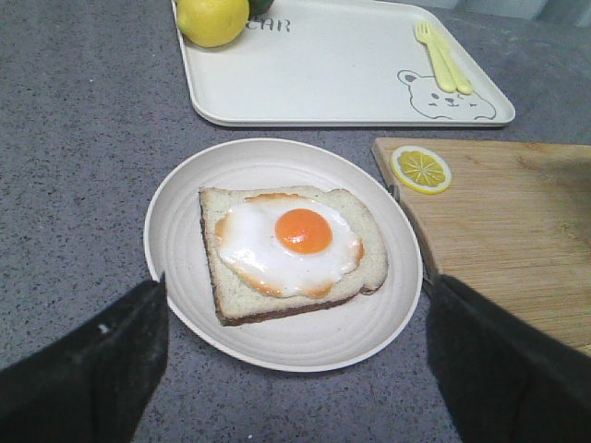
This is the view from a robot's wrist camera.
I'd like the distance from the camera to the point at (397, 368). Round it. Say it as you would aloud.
thirty centimetres
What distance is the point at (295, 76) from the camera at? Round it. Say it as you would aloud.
fifty-one centimetres
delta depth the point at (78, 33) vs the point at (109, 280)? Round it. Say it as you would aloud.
seventeen centimetres
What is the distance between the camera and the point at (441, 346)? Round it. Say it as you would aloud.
ten centimetres
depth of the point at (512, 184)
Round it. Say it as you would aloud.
forty-five centimetres
